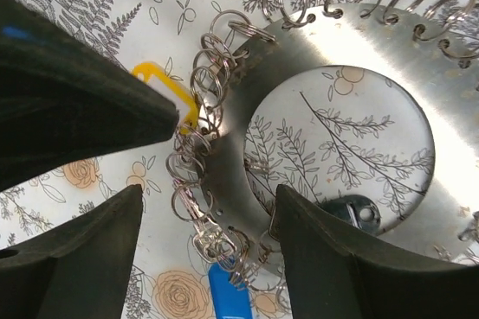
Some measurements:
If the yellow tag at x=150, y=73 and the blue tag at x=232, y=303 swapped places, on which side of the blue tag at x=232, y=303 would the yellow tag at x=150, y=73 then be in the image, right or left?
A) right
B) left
A
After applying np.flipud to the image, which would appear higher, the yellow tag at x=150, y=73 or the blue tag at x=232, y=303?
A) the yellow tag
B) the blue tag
B
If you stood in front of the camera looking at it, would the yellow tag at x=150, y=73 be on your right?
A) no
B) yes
B
